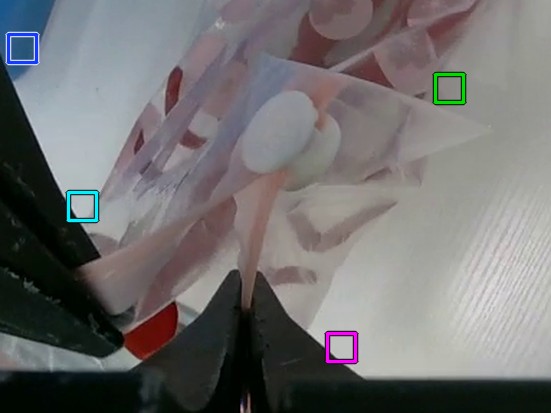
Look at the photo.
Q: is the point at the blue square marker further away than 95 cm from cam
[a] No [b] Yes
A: a
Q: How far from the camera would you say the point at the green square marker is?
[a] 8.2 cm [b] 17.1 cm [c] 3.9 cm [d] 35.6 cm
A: d
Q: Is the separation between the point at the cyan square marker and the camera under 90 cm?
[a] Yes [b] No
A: a
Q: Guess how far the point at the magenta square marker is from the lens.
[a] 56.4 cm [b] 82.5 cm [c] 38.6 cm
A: c
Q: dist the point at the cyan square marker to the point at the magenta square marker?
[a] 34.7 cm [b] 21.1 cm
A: b
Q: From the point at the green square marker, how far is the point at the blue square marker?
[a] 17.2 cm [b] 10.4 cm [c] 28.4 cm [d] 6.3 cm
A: c
